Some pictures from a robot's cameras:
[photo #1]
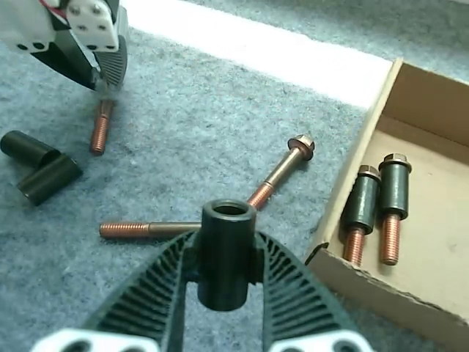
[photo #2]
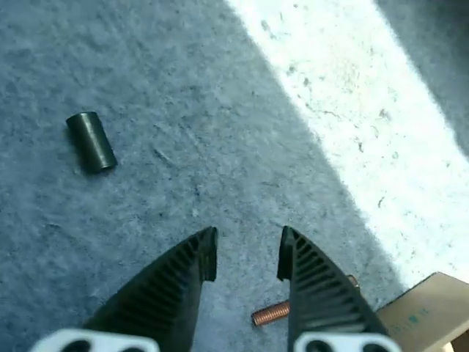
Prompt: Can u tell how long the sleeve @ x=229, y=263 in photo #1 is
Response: approx. 0.041 m

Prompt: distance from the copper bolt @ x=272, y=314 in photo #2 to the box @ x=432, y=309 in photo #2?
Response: approx. 0.104 m

